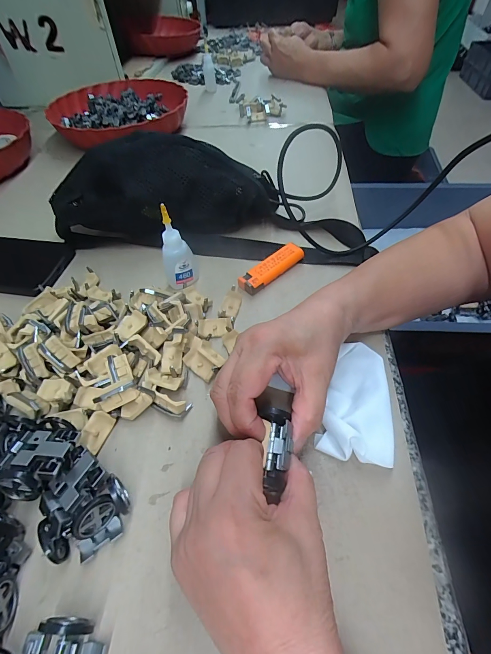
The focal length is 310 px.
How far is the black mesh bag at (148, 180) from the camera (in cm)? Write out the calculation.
Edges: (49, 198), (278, 198)
Physical span ≈ 26.5 cm
Span in the image = 278 - 49 = 229 px
Distance = focal length * physical span / span in the image = 310 * 26.5 / 229 = 35.9 cm
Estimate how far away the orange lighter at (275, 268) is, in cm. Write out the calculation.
Edges: (241, 289), (300, 247)
Physical span ≈ 7.8 cm
Span in the image = sqrt((300 - 241)^2 + (289 - 247)^2) = 72 px
Distance = focal length * physical span / span in the image = 310 * 7.8 / 72 = 33.6 cm
